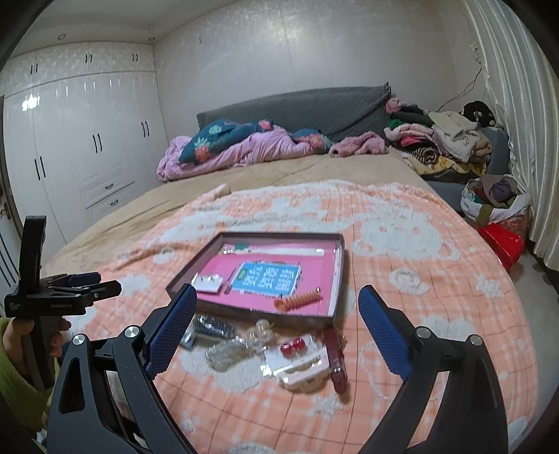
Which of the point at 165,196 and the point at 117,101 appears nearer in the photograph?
the point at 165,196

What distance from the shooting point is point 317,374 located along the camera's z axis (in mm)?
207

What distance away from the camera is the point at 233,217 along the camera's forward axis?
0.704 metres

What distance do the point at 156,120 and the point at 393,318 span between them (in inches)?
130.66

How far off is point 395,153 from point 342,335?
1490 millimetres

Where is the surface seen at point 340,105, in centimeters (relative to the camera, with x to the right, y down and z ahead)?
(61.0, -120.1, 176.8)

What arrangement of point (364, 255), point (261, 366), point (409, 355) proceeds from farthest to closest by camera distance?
point (364, 255)
point (261, 366)
point (409, 355)

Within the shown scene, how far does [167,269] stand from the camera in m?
0.481

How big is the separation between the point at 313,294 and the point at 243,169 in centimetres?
133.5

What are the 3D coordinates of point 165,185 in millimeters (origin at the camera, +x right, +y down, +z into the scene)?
(-918, -359, 1563)

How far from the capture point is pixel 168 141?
265.7 cm

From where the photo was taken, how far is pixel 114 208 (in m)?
1.948

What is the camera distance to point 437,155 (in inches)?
47.18

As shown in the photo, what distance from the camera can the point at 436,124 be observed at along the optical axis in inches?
48.69

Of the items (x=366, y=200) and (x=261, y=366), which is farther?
(x=366, y=200)

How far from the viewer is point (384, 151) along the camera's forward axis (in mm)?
1318

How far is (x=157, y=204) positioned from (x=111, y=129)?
1.762 metres

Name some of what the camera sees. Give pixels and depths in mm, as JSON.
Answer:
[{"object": "orange spiral clip", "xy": [297, 301], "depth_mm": 325}]
